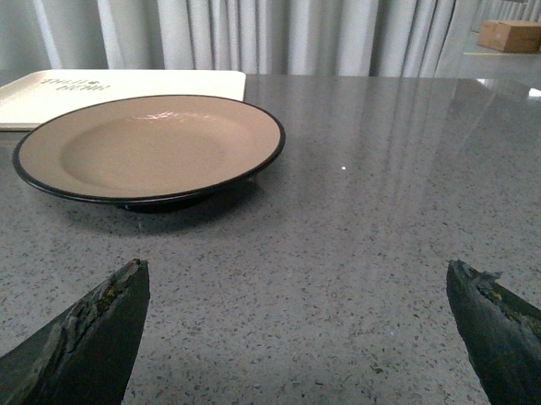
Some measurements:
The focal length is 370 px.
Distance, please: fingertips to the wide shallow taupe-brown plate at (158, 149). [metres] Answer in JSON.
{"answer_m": 0.289}
